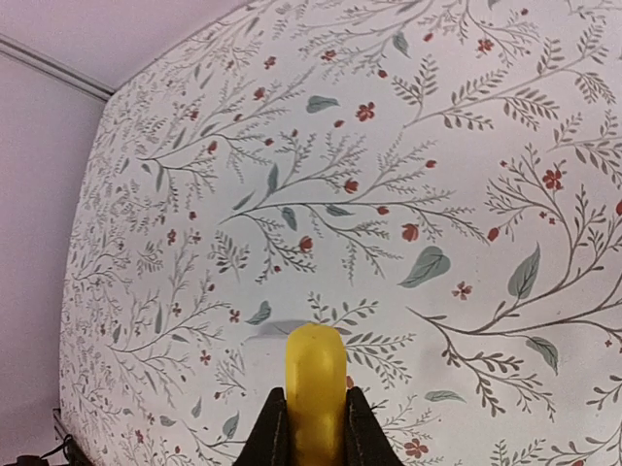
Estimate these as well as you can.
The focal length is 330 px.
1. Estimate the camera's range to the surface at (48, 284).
Estimated at 52.9 centimeters.
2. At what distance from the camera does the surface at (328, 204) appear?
23.9 centimeters, roughly.
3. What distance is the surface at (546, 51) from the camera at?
Its depth is about 16.9 centimeters.
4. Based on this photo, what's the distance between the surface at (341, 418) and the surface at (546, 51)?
Best guess: 25.4 centimeters.
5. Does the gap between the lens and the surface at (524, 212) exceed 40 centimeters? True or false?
false
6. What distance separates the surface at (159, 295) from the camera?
Somewhere near 32.8 centimeters.
